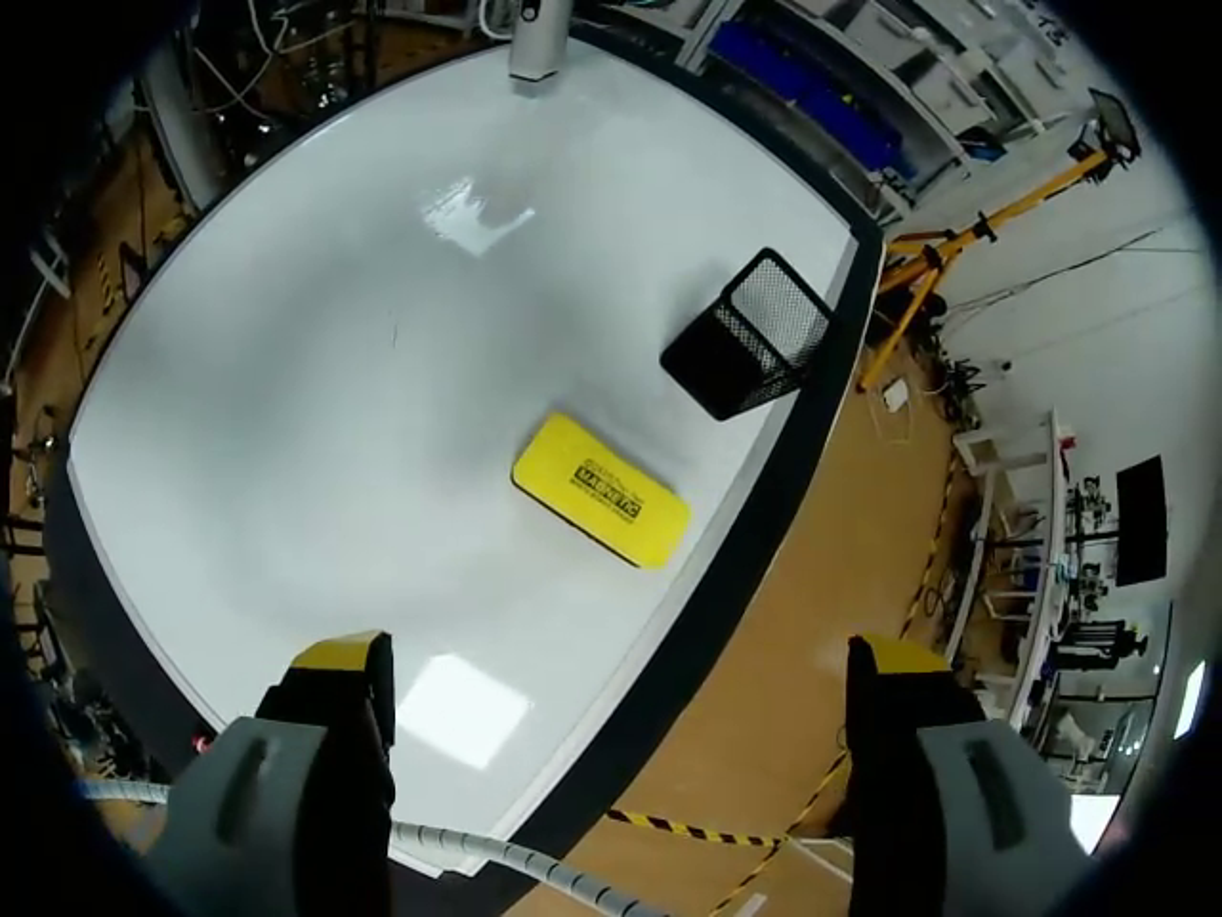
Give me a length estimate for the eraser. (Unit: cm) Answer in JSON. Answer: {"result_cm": 11.3}
